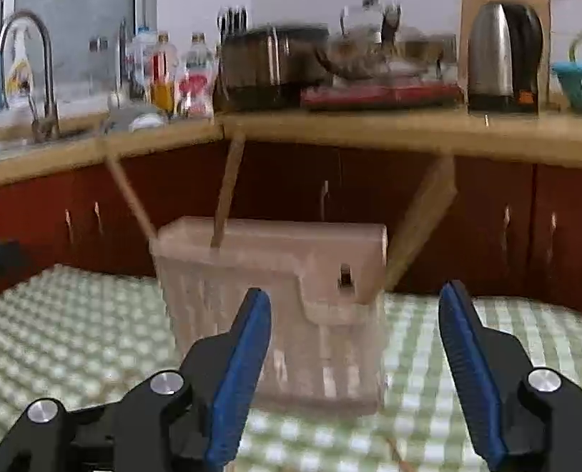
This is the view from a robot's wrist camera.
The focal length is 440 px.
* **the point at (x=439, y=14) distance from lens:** 109.7 cm.
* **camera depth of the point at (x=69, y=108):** 124.1 cm.
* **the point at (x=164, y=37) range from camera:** 124.9 cm.
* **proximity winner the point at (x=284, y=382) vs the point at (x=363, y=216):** The point at (x=284, y=382).
